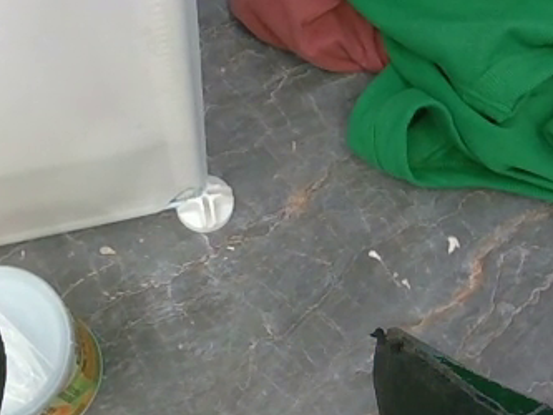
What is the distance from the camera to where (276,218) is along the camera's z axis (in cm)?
40.0

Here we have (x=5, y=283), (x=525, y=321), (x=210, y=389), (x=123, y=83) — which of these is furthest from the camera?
(x=525, y=321)

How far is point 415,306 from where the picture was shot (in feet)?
1.265

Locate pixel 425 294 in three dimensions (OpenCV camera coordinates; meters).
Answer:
(0.086, 0.052, 0.389)

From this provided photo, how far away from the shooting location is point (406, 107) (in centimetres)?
38.0

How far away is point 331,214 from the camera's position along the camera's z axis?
40.3 centimetres

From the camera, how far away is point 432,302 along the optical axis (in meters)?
0.387

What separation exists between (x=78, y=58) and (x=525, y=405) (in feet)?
0.621

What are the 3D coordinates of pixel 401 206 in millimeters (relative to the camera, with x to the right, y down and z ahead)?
(74, 0, 409)

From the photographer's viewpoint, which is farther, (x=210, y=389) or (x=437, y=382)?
(x=210, y=389)

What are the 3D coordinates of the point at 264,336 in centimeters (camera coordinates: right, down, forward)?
(-0.7, 7.4, 37.2)

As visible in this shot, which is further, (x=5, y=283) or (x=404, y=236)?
(x=404, y=236)

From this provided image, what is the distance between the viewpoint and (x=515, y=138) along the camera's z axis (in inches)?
15.15

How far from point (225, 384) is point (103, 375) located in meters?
0.070

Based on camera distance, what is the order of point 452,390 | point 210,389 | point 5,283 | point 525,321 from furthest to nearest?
point 525,321 > point 210,389 > point 5,283 > point 452,390

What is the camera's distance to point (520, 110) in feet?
1.282

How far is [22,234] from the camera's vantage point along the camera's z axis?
1.192 ft

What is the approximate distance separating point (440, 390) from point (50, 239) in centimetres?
32.0

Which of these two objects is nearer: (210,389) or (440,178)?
(210,389)

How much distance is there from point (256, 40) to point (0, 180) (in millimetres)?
212

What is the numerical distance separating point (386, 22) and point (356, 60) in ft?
0.126

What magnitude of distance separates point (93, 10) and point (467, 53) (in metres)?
0.233

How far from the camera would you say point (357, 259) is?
15.50 inches
